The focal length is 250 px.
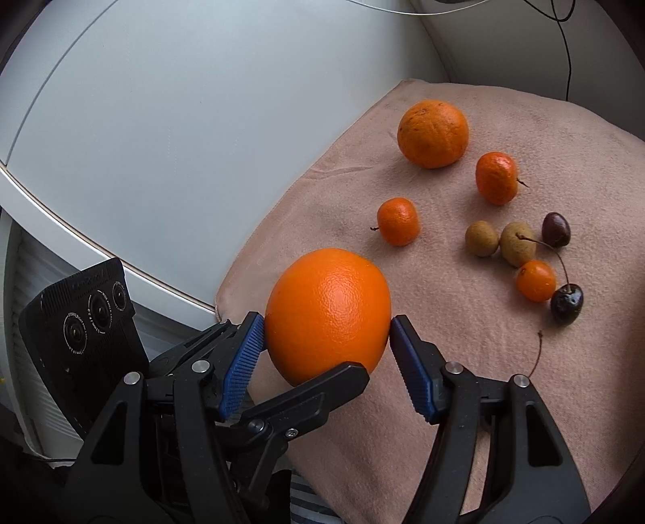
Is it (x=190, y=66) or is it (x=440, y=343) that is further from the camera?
(x=190, y=66)

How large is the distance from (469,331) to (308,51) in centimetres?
34.9

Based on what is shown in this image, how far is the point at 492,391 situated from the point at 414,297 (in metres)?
0.11

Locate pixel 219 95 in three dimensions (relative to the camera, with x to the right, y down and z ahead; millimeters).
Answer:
(-120, -180, 220)

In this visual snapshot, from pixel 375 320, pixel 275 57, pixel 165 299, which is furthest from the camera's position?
pixel 165 299

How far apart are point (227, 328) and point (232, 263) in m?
0.18

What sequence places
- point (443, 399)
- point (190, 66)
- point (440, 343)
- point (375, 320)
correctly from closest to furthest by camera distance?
point (443, 399) < point (375, 320) < point (440, 343) < point (190, 66)

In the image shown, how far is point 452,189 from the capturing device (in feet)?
0.62

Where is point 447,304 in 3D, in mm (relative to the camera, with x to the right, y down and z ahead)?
(83, 33, 150)

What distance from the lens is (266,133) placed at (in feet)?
0.90

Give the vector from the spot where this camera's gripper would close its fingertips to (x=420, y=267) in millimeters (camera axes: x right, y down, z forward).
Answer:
(71, -27, 47)

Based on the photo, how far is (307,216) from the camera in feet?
0.94

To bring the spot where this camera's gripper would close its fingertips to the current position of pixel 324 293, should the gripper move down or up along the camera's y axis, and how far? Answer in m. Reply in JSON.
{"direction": "up", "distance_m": 0.021}

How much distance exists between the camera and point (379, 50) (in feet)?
0.93

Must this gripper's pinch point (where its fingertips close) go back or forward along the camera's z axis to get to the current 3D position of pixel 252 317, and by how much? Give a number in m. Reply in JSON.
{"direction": "back", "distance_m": 0.019}

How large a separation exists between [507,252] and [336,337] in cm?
12.3

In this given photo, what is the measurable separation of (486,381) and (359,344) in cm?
5.5

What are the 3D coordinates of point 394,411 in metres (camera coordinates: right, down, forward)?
(0.045, 0.101, 0.132)

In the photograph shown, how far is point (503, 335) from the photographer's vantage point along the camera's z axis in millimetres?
117

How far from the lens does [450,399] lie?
2.42 inches

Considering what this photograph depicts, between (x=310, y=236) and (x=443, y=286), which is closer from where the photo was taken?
(x=443, y=286)

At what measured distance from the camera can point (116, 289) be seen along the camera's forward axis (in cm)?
10.9

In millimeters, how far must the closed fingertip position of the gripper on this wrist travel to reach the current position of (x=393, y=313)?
67

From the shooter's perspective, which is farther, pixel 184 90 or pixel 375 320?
pixel 184 90

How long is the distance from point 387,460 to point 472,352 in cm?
8.8

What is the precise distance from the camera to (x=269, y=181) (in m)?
0.31

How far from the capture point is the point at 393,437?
12.2cm
